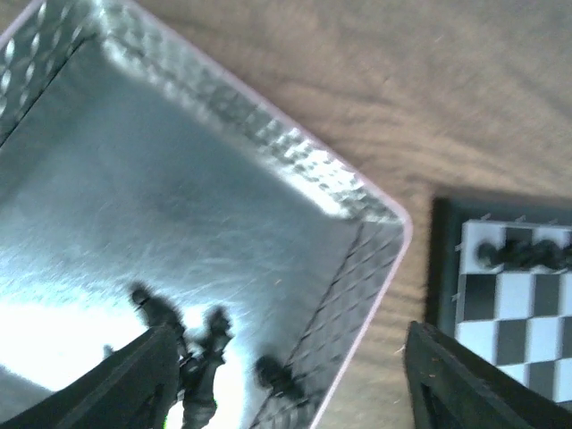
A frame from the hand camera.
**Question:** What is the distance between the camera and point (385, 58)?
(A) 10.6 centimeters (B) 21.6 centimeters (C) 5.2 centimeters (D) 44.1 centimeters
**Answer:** B

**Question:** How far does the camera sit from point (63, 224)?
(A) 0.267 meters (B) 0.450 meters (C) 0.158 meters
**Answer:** C

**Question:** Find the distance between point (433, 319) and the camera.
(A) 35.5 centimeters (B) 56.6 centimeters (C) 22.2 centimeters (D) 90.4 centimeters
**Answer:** C

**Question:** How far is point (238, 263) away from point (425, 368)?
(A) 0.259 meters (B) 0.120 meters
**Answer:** B

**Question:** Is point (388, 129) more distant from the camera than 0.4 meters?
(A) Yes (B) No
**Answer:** B

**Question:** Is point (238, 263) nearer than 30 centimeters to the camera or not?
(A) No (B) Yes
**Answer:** B

